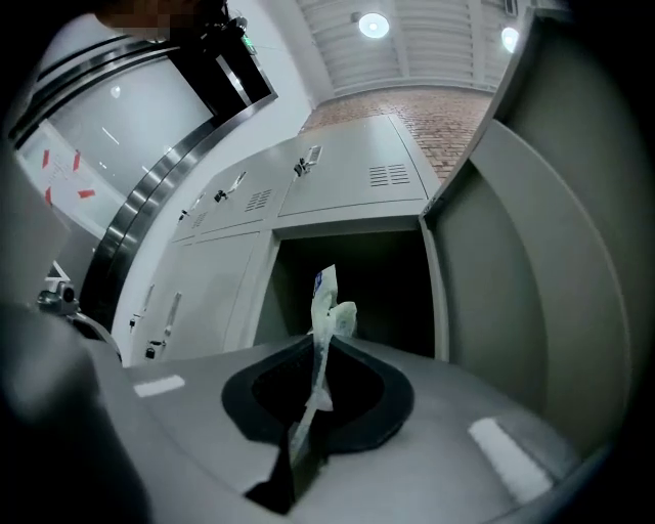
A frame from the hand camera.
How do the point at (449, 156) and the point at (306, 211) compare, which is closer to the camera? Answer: the point at (306, 211)
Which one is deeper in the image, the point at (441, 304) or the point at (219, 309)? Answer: the point at (219, 309)
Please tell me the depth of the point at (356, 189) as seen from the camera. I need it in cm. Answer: ~25.7 centimeters
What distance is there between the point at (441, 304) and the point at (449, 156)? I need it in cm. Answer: ~122.2 centimeters
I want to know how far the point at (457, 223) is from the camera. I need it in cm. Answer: ~13.2 centimeters
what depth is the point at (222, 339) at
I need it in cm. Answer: ~19.8 centimeters
